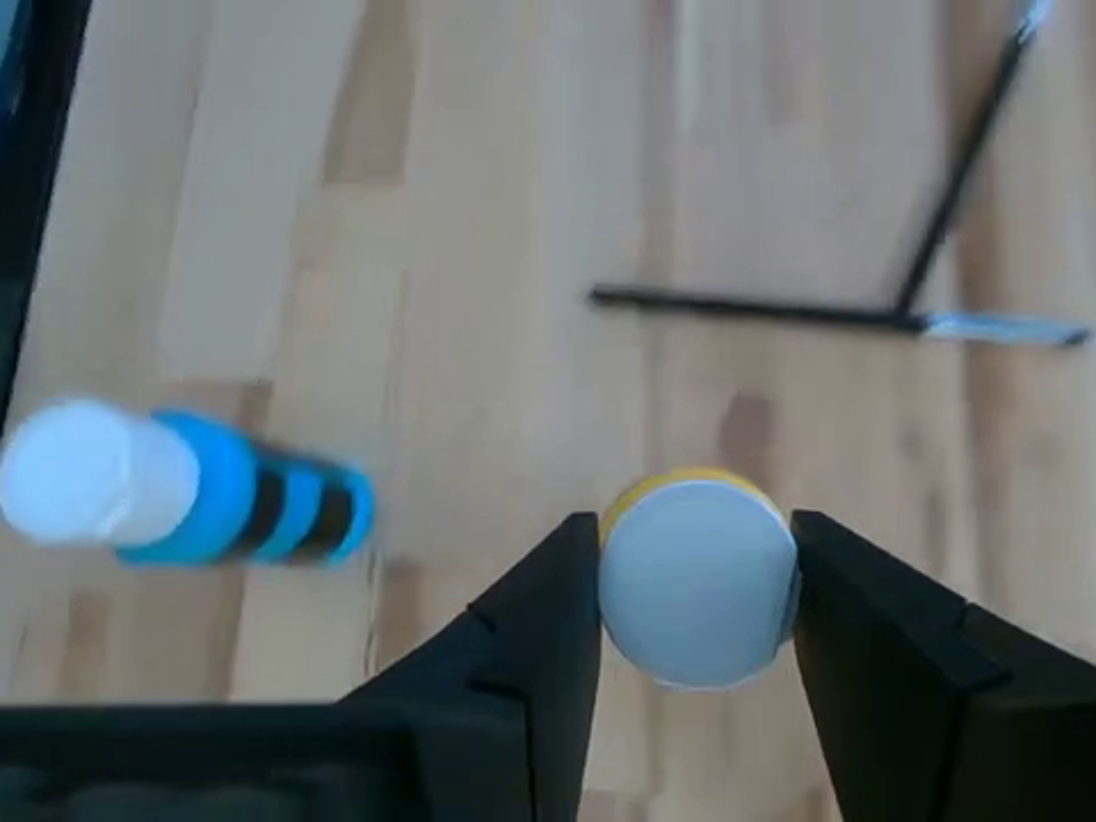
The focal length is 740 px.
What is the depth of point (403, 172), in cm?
25.7
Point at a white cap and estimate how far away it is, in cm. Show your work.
Position in the image: (97, 480)
Edges: (97, 400), (97, 544)
Size in pixels = 544 - 400 = 144 px
True size ≈ 2.7 cm
Distance from the camera = focal length * true size / size in pixels = 740 * 2.7 / 144 = 13.9 cm
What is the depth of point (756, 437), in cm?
22.5
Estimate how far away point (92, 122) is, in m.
0.274
